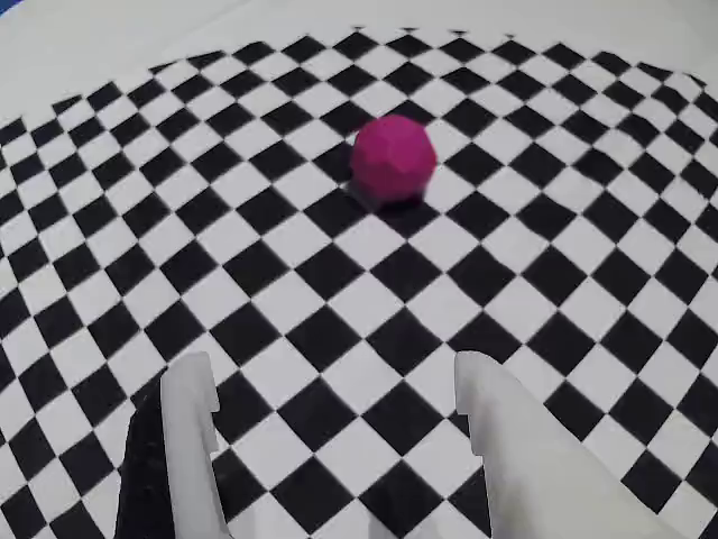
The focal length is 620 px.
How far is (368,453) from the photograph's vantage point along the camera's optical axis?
192mm

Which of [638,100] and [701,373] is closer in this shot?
[701,373]

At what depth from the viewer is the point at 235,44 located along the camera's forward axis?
0.32 m

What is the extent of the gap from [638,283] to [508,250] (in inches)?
2.16

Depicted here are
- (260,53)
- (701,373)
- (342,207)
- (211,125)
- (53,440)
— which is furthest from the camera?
(260,53)

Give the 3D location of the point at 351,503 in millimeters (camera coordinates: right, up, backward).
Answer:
(-16, -76, -183)

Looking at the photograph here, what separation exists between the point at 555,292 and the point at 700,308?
64mm

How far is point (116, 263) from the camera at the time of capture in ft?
0.77

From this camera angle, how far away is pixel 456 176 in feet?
0.85

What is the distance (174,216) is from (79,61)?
169 mm

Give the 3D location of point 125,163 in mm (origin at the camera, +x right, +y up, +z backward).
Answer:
(-134, 49, -266)

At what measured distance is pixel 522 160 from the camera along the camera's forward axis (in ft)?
0.87

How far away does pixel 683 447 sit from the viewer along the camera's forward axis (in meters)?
0.19

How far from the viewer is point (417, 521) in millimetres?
180

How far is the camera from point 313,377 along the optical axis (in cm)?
20.7

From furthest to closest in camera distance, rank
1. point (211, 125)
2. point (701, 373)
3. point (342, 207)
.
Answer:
1. point (211, 125)
2. point (342, 207)
3. point (701, 373)

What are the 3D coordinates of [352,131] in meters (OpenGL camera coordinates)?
(-0.023, 0.060, -0.275)

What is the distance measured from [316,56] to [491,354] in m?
0.19

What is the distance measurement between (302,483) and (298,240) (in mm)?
96

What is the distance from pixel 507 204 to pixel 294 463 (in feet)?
0.44

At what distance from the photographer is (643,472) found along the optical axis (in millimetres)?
187

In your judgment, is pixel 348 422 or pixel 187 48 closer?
pixel 348 422

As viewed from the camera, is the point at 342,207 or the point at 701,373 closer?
the point at 701,373
